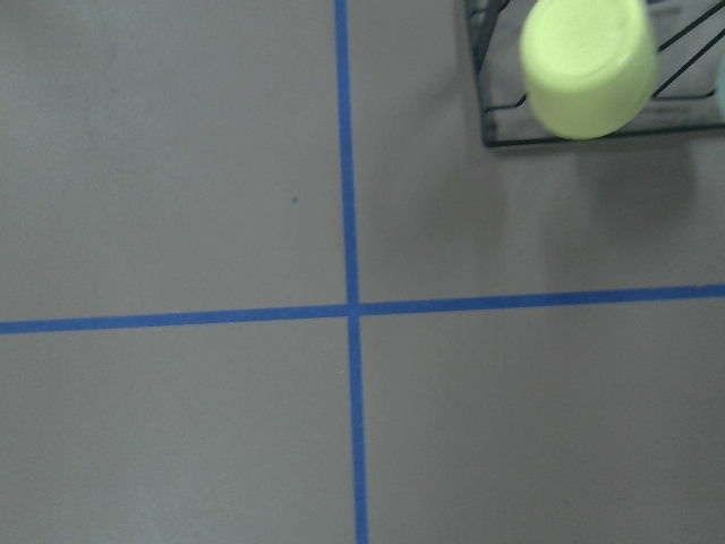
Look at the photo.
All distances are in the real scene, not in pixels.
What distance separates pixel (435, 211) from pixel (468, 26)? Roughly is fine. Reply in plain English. A straight line from pixel (435, 211) to pixel (468, 26) would be 0.15 metres long.
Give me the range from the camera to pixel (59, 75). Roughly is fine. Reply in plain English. The distance from the camera to pixel (59, 75) is 0.44 metres.
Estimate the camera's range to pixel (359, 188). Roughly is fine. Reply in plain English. Looking through the camera, pixel (359, 188) is about 0.42 metres away.
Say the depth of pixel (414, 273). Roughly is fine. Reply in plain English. From where the picture was taken, pixel (414, 273) is about 0.42 metres away.
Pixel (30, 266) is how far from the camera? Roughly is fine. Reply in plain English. By my estimate, pixel (30, 266) is 0.44 metres from the camera.
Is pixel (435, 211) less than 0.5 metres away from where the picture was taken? Yes
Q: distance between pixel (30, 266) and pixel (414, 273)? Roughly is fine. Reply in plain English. The distance separating pixel (30, 266) and pixel (414, 273) is roughly 0.32 metres.
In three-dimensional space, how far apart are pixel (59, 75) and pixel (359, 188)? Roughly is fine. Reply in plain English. In the real scene, pixel (59, 75) and pixel (359, 188) are separated by 0.27 metres, point to point.
